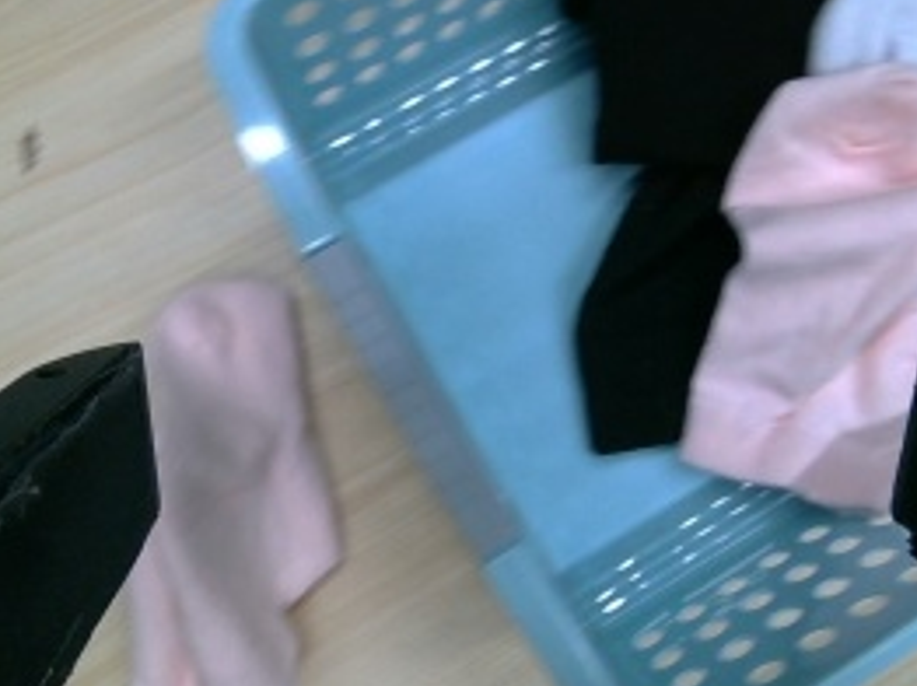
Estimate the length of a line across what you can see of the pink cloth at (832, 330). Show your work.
Actual size ~ 13.0 cm
Edge pixels: (794, 493), (897, 64)
Size in pixels = sqrt((897 - 794)**2 + (493 - 64)**2) = 441 px
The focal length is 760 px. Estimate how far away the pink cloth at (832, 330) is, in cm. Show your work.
Distance from the camera = focal length * actual size / size in pixels = 760 * 13.0 / 441 = 22.4 cm
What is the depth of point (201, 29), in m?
0.26
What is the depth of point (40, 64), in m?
0.26
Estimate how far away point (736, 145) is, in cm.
24.0
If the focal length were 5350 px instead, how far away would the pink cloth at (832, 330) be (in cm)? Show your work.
Distance from the camera = focal length * actual size / size in pixels = 5350 * 13.0 / 441 = 157.7 cm
